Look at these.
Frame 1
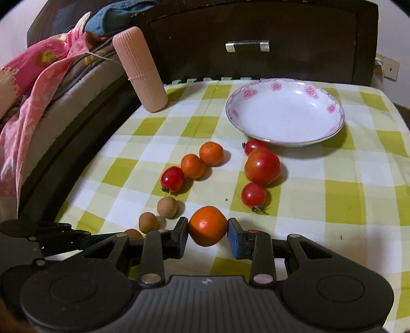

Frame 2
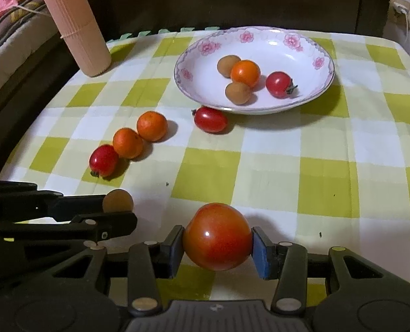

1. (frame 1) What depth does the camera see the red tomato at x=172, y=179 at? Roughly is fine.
236 millimeters.
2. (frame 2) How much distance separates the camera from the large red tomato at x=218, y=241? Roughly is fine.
119 millimeters.
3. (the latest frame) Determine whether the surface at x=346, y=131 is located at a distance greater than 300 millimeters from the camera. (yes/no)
No.
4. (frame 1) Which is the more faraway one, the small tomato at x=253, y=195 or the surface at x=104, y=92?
The surface at x=104, y=92.
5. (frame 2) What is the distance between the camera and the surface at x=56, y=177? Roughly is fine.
260 millimeters.
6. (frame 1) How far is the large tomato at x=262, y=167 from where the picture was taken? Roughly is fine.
203 millimeters.
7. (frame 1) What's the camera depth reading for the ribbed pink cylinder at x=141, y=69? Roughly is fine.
300 millimeters.
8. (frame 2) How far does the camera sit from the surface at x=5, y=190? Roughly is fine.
129 millimeters.
